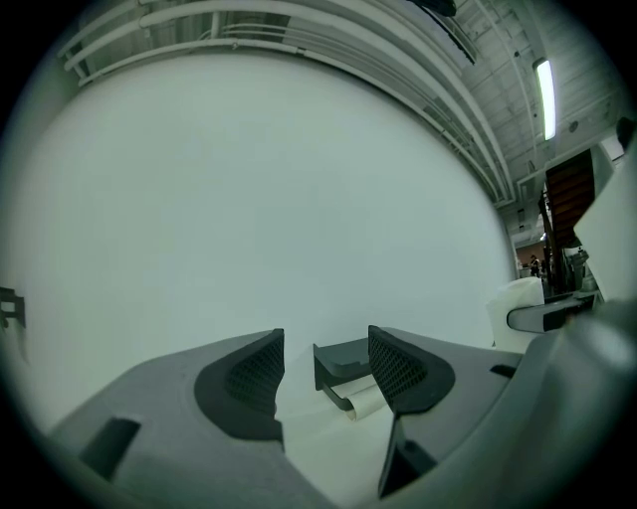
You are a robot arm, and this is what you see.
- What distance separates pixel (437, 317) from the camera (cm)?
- The depth is 39.8 centimetres.
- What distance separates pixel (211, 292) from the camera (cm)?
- The depth is 20.9 centimetres.
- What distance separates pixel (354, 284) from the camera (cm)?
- The depth is 30.9 centimetres.
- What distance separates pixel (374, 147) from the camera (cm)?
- The depth is 49.1 centimetres.
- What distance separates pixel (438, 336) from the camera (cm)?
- The depth is 38.3 centimetres.
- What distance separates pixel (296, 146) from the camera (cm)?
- The depth is 35.2 centimetres.
